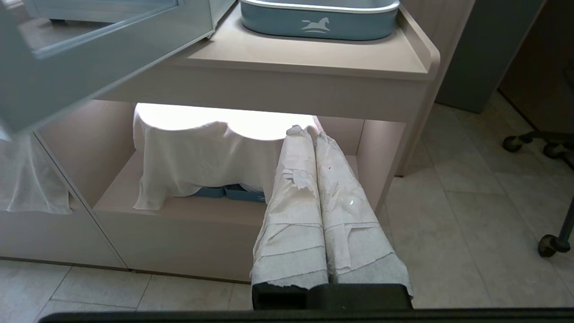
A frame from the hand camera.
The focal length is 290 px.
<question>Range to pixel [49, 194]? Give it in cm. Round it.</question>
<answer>Estimated at 86 centimetres.</answer>
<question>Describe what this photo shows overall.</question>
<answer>A gripper with two fingers wrapped in pale, worn tape points toward an open, brightly lit compartment in a light-coloured piece of furniture. A white cloth hangs inside the compartment, partly covering something blue, and a blue-grey container with a white horse picture sits on the surface above. Pale floor tiles and the wheels of a chair or stand can be seen to the right.</answer>
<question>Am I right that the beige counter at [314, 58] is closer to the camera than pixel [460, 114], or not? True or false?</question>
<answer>true</answer>
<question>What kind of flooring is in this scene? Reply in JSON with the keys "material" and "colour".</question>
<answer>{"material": "tile", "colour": "pale beige-grey"}</answer>
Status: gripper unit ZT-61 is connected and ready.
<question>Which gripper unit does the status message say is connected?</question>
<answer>The connected gripper unit is ZT-61.</answer>
